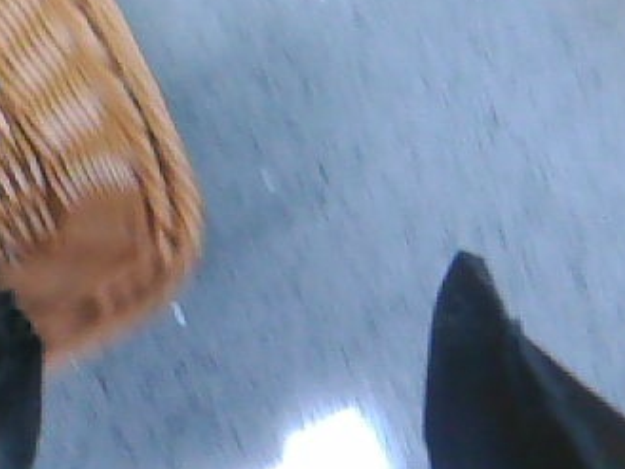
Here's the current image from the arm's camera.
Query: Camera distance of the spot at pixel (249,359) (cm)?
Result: 32.4 cm
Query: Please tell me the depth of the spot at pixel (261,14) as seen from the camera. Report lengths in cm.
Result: 34.4 cm
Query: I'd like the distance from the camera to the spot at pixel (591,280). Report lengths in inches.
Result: 13.7 in
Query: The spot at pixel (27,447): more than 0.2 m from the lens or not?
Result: no
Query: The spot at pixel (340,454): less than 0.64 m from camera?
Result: yes
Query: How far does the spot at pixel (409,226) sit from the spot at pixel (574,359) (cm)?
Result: 7.4 cm
